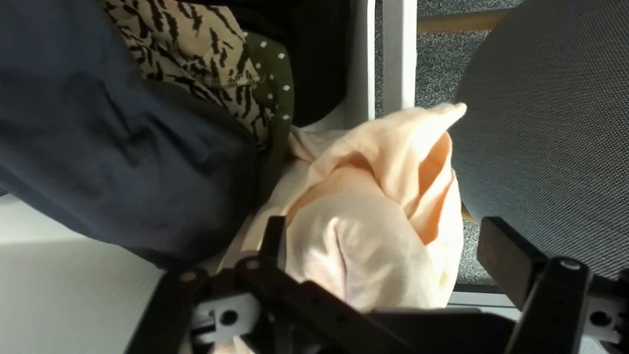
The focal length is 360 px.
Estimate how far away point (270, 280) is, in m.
0.106
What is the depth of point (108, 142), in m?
0.170
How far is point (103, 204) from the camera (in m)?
0.182
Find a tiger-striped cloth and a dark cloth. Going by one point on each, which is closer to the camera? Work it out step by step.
Tiger-striped cloth: at (184, 37), depth ≈ 21.9 cm
Dark cloth: at (131, 166), depth ≈ 18.0 cm
Compare the depths: 18.0 < 21.9
Answer: dark cloth
